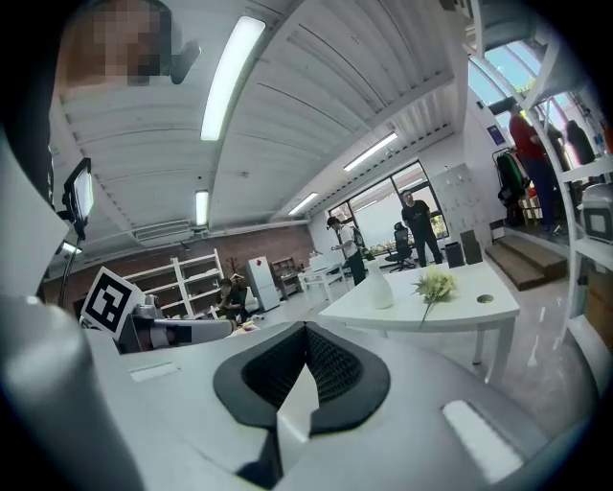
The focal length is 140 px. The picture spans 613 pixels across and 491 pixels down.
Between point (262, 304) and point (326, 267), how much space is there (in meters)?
2.181

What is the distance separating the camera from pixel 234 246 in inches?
160.59

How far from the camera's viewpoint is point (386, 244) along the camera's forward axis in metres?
4.093

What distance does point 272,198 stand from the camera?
145.92 inches

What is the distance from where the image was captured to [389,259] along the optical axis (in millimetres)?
3121

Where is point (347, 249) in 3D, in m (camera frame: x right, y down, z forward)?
(0.740, -0.002, 2.557)

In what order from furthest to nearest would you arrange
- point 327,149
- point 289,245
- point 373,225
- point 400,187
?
point 289,245
point 373,225
point 400,187
point 327,149

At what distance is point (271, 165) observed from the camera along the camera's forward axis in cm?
238.3

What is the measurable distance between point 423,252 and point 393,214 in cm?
198.5

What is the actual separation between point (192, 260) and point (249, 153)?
263.3 centimetres

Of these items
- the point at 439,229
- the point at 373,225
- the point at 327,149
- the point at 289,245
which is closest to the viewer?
the point at 327,149

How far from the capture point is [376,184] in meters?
3.920

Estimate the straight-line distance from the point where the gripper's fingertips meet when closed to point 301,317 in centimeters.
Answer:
286.2

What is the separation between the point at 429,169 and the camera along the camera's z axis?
2.639 m

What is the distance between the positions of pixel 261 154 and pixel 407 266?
374.2 centimetres

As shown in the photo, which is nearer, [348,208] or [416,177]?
[416,177]

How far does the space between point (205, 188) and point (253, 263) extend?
2189 mm

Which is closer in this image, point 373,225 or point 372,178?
point 372,178

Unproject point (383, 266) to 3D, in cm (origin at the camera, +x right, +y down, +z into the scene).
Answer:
(232.4, 48.6, 403.4)

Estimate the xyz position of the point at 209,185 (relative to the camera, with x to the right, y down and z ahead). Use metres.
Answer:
(-1.753, -1.165, 2.203)

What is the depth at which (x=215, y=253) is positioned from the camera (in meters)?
3.202

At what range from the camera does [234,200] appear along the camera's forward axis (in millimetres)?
3069

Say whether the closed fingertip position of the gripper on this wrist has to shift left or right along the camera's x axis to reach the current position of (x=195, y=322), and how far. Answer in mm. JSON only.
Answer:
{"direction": "left", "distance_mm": 140}

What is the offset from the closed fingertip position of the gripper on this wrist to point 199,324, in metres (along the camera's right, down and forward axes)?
(-0.135, 0.047, 0.048)

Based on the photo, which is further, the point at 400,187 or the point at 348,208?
the point at 348,208

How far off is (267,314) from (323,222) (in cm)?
369.7

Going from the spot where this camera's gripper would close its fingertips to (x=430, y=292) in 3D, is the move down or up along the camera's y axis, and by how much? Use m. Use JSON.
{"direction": "down", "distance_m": 0.097}
